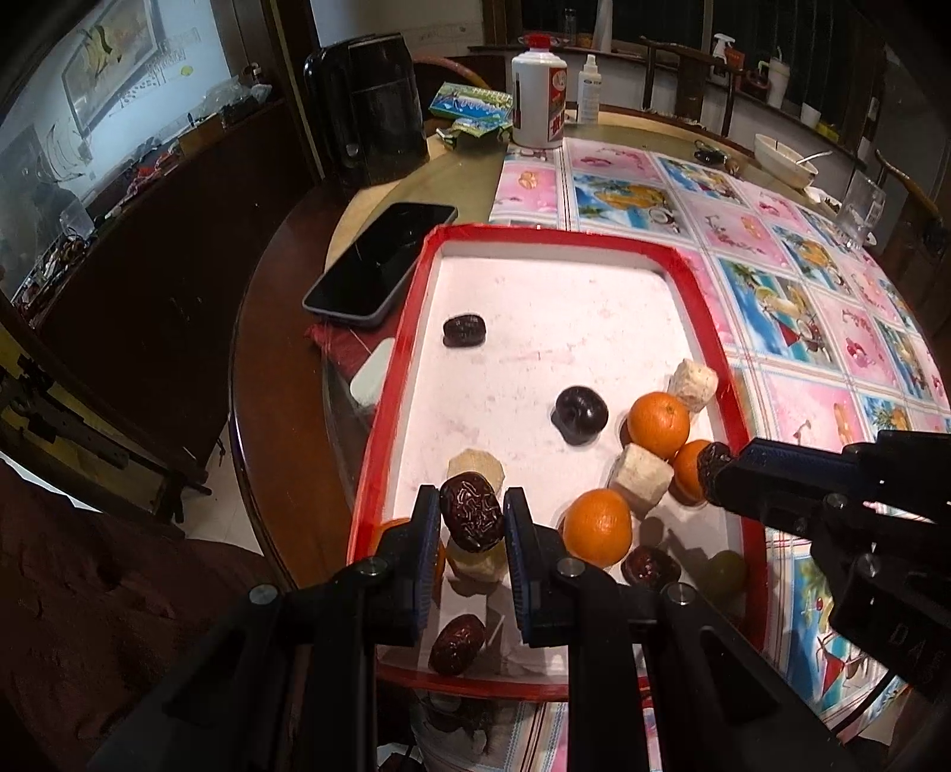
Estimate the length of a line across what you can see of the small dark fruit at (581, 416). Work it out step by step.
Real size ≈ 3.0 cm
Opposite edges: (562, 390), (595, 436)
Size in the image = √((595 - 562)² + (436 - 390)²) = 57 px
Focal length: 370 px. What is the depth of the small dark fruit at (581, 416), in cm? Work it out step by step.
Distance = focal length · real size / size in the image = 370 · 3.0 / 57 = 19.5 cm
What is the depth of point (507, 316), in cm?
24.8
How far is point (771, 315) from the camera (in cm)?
25.0
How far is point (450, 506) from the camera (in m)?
0.111
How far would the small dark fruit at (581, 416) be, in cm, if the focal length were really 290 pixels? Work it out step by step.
Distance = focal length · real size / size in the image = 290 · 3.0 / 57 = 15.3 cm
